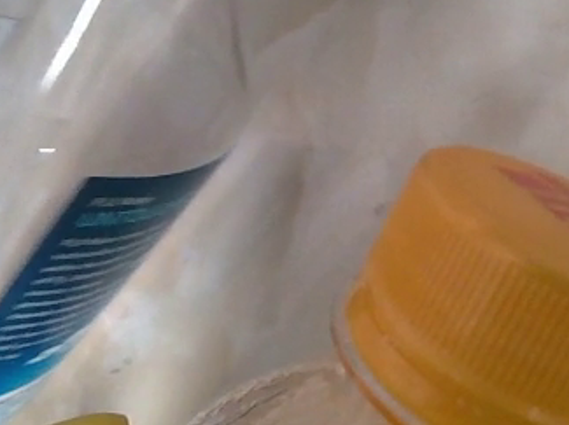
Question: Quick one: depth of the point at 11,315? (Unit: mm)
Answer: 117 mm

Question: How far apart, point to point, are the point at 34,338 and the point at 408,118? (Unit: mm)
Answer: 77 mm

Question: Determine the additional camera distance of the point at 130,371 over the point at 561,14. (Unit: mm)
Answer: 60 mm

Question: please estimate depth for the point at 224,121
(Unit: mm)
Answer: 126 mm

Question: From the point at 11,315, how far is the point at 266,55? (Unit: mm)
Answer: 64 mm

Question: Tell me the distance from the camera to the point at 266,55. (Unit: mm)
Answer: 131 mm

